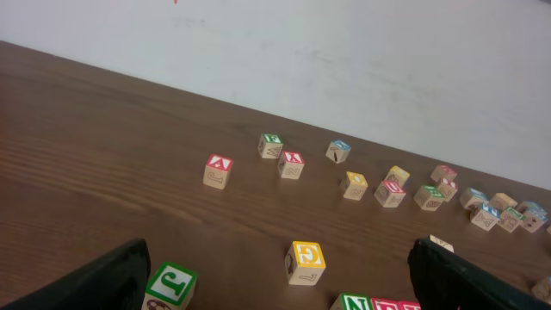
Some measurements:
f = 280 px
Wrist camera up/down from the gripper's centerline toward the cube seen at (305, 262): down
fingertip approach distance the cube seen at (305, 262): 0.13 m
